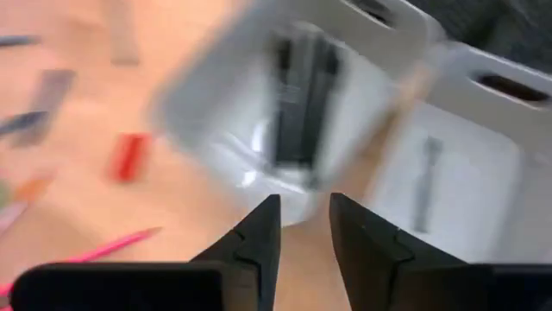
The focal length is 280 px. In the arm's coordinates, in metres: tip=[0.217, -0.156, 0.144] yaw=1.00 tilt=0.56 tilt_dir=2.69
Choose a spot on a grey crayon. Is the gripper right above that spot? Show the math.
Grey crayon: at (427, 185)
Going straight down, the gripper lands at: (300, 209)
Offset right in the image ≈ 0.119 m
Offset up in the image ≈ 0.022 m
Image right, in the arm's axes = (cos(yaw), sin(yaw)) = (cos(1.00), sin(1.00)) = (0.540, 0.841)
Image up, in the arm's axes = (-sin(yaw), cos(yaw)) = (-0.841, 0.540)
Move = offset right × image right + offset up × image up = 0.119 × (0.540, 0.841) + 0.022 × (-0.841, 0.540) = (0.046, 0.112) m
Goal = tip + move = (0.217, -0.156) + (0.046, 0.112) = (0.263, -0.044) m
Length of the move = √(0.046² + 0.112²) = 0.121 m
Lined up (within 0.02 m)? 0.121 ≥ 0.02, so no
